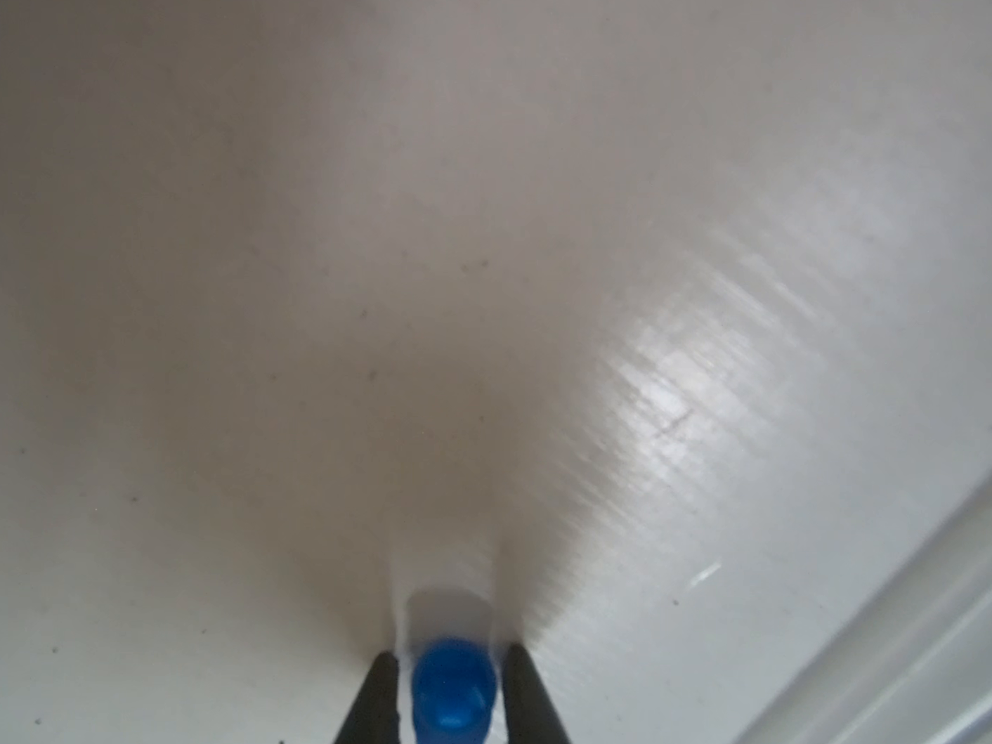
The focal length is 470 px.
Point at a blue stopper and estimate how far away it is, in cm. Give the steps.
Position in the image: (456, 673)
Opposite edges: (412, 707), (493, 707)
Apparent size = 493 − 412 = 81 px
Real size ≈ 1.5 cm
Distance = focal length × real size / apparent size = 470 × 1.5 / 81 = 8.7 cm
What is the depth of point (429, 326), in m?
0.073
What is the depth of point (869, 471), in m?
0.073
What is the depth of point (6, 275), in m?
0.077
